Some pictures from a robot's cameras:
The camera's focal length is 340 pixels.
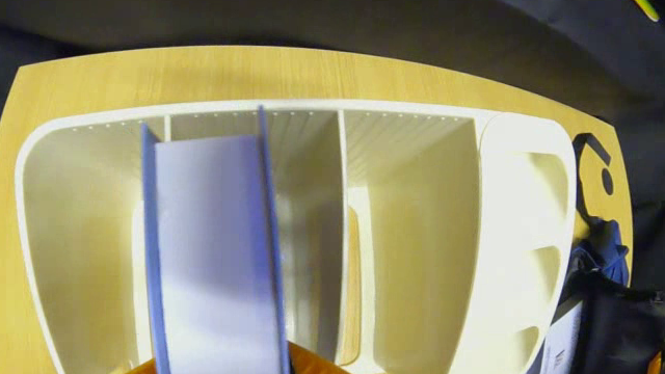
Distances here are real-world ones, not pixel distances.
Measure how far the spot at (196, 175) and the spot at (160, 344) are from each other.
6.2 cm
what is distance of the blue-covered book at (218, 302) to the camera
8.6 cm
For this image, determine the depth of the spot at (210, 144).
10.1 cm
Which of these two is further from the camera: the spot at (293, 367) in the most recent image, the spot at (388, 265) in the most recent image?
the spot at (388, 265) in the most recent image
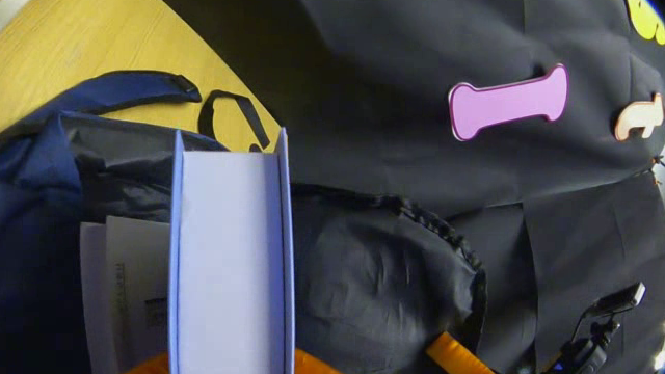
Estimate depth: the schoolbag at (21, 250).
13.4 cm
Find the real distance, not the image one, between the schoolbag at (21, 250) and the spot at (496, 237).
94.8 cm
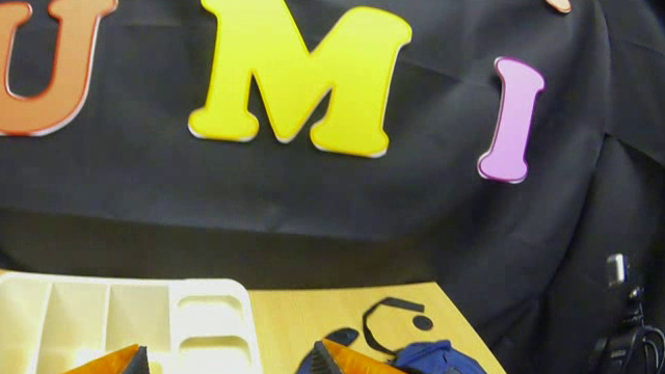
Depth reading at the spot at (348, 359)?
11.9 cm
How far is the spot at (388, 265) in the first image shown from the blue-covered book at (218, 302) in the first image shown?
25.8 cm
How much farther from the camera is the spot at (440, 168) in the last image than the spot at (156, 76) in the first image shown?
31.9 cm
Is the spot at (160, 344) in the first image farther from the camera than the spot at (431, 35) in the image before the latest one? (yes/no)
no
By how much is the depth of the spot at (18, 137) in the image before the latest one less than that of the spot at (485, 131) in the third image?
48.7 cm
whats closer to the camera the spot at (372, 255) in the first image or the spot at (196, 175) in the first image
the spot at (196, 175) in the first image
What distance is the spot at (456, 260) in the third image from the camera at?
72.5 cm
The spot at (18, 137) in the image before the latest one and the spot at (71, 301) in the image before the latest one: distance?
14.0 cm
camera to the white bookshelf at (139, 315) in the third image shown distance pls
37.4 cm
